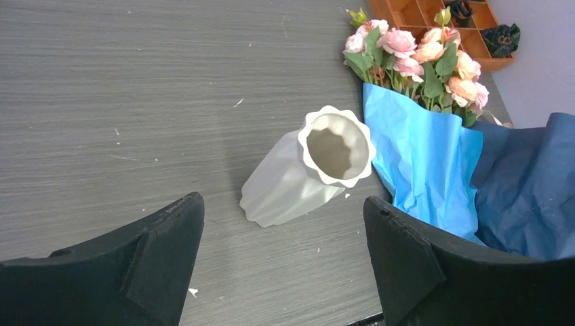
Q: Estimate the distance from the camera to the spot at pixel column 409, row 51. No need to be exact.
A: 54 centimetres.
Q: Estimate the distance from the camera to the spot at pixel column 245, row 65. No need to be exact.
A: 52 centimetres.
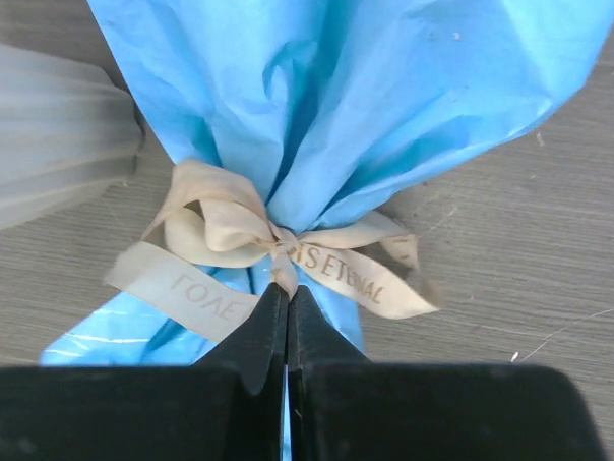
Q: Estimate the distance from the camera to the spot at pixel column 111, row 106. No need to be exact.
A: 24 centimetres.
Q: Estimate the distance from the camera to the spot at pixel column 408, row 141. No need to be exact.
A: 18 centimetres.
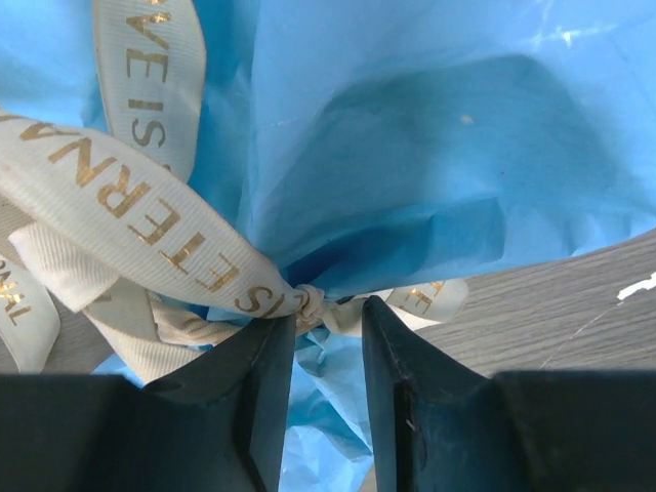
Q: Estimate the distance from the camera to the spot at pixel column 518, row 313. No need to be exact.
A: 19 centimetres.
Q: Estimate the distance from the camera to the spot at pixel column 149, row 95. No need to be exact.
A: 10 centimetres.
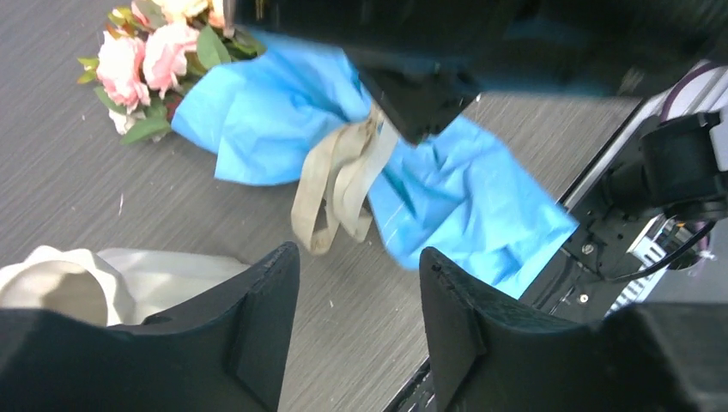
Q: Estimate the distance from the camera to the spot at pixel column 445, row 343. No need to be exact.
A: 10 centimetres.
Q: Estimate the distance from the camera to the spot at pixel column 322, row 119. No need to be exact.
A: 35 centimetres.
